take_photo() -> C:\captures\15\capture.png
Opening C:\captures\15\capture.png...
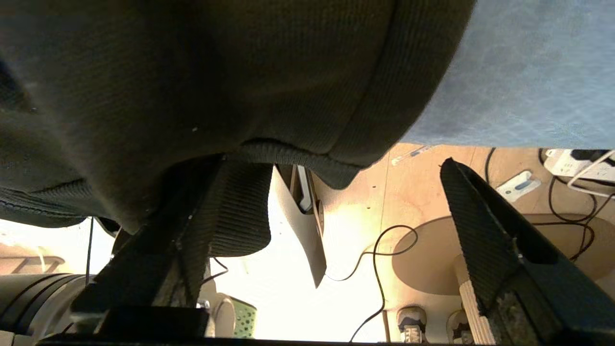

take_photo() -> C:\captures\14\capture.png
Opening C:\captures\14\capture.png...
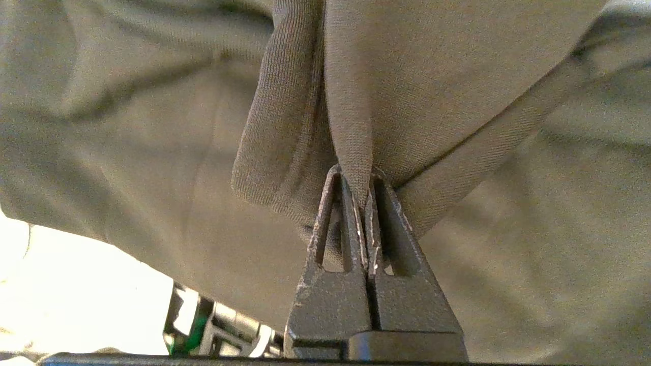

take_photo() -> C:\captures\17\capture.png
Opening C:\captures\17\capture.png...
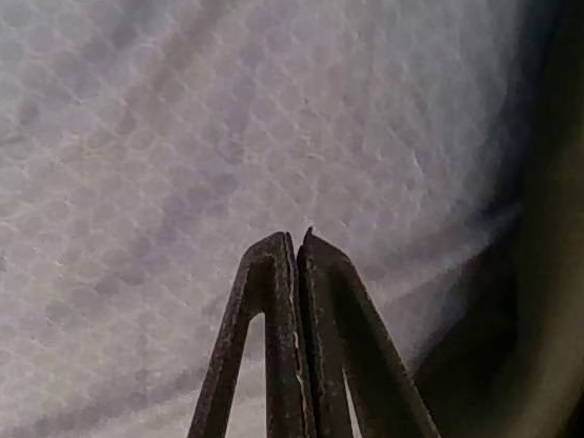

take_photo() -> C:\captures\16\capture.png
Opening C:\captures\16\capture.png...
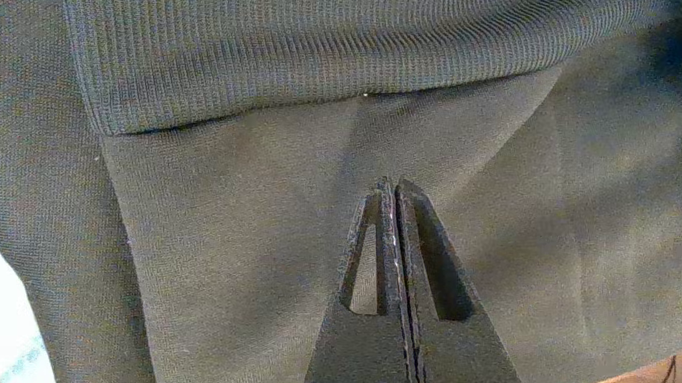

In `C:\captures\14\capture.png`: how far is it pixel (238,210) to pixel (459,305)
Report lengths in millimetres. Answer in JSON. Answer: {"estimate_mm": 168}
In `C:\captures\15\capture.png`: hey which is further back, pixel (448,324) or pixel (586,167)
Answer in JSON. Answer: {"estimate": "pixel (448,324)"}
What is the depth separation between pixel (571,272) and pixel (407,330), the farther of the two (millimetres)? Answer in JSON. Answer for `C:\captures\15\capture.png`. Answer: {"estimate_mm": 833}
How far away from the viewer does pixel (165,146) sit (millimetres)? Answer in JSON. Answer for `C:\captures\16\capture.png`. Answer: {"estimate_mm": 122}
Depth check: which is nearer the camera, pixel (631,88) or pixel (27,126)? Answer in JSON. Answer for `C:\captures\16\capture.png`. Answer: {"estimate": "pixel (27,126)"}
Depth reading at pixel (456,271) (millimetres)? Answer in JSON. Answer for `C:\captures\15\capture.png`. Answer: {"estimate_mm": 845}
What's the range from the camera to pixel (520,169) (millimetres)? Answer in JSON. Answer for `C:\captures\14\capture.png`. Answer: {"estimate_mm": 199}
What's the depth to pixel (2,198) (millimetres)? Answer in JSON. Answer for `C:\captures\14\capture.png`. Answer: {"estimate_mm": 284}
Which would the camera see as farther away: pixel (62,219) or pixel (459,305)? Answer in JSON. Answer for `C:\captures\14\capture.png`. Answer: {"estimate": "pixel (62,219)"}
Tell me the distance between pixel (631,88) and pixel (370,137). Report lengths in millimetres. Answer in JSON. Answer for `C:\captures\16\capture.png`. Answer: {"estimate_mm": 136}
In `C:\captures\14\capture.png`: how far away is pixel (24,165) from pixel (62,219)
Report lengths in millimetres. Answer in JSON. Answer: {"estimate_mm": 55}
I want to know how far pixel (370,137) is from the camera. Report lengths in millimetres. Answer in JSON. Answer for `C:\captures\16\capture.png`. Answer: {"estimate_mm": 142}
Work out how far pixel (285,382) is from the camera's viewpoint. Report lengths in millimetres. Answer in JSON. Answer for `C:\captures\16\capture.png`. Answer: {"estimate_mm": 148}
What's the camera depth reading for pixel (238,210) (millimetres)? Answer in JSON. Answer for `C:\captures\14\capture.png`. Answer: {"estimate_mm": 246}
